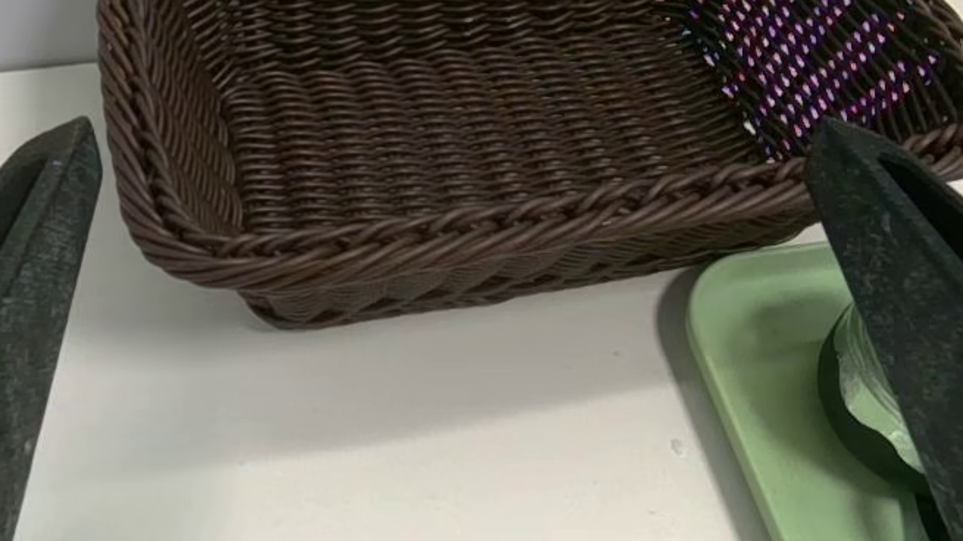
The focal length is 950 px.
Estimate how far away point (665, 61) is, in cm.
44.9
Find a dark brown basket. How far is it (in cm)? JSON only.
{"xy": [484, 49], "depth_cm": 45.2}
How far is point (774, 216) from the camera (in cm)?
30.4
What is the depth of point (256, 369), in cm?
35.6
